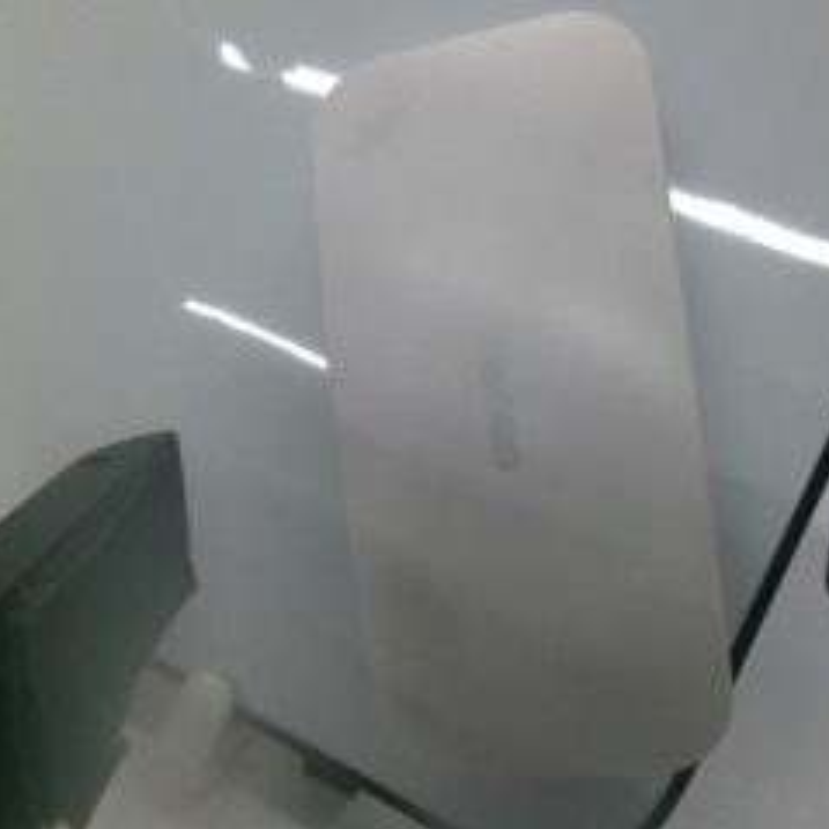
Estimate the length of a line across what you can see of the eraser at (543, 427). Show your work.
Actual span: about 6.6 cm
Edge pixels: (337, 454), (695, 408)
Apparent span = sqrt((695 - 337)^2 + (454 - 408)^2) = 361 px
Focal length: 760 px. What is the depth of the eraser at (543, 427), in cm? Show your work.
Distance = focal length * actual span / apparent span = 760 * 6.6 / 361 = 13.9 cm
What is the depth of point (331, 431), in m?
0.165
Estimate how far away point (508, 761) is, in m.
0.139
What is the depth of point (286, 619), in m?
0.166
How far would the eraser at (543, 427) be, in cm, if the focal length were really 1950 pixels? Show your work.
Distance = focal length * actual span / apparent span = 1950 * 6.6 / 361 = 35.7 cm
